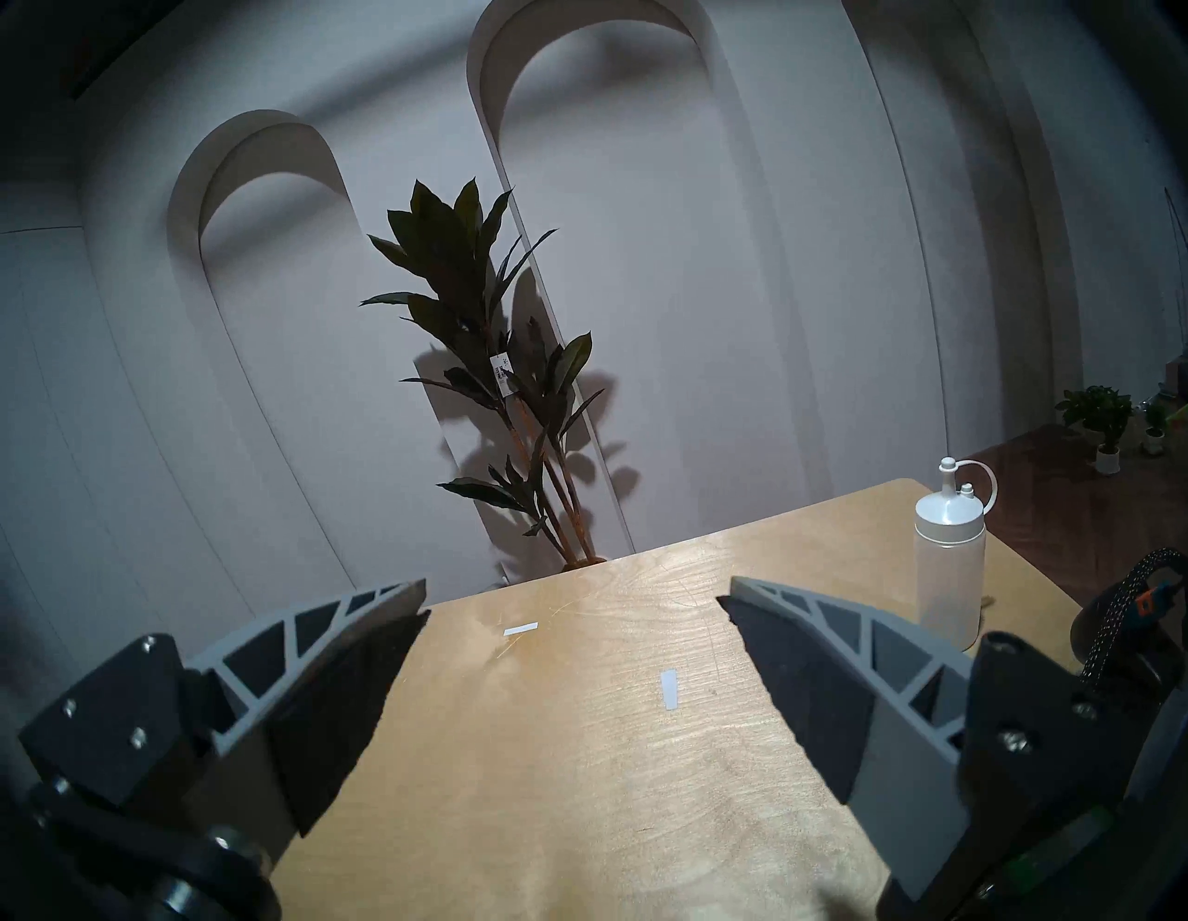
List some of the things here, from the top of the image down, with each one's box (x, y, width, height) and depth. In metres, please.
tall green leafy plant: [362, 180, 240, 387]; 1.144 m
white tape strip: [660, 669, 18, 42]; 0.405 m

